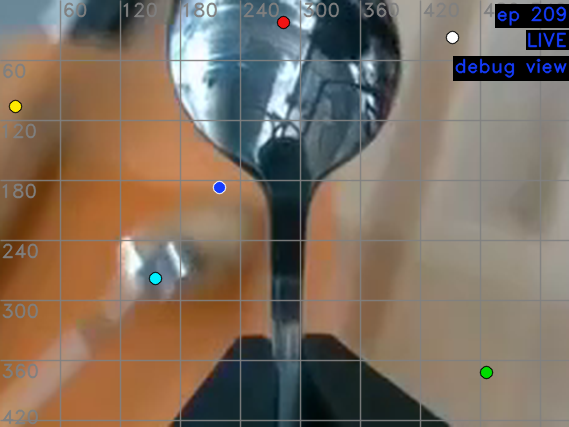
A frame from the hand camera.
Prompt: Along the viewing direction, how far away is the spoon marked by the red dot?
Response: 4.3 inches

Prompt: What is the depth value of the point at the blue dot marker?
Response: 11.4 inches

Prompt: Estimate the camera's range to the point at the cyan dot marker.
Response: 10.5 inches

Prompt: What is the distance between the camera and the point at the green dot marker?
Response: 9.7 inches

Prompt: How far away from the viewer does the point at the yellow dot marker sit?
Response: 10.9 inches

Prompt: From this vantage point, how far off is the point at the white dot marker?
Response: 12.3 inches

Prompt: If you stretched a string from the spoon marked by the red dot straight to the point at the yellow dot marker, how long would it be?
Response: 7.6 inches

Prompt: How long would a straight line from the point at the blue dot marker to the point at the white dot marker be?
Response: 4.2 inches

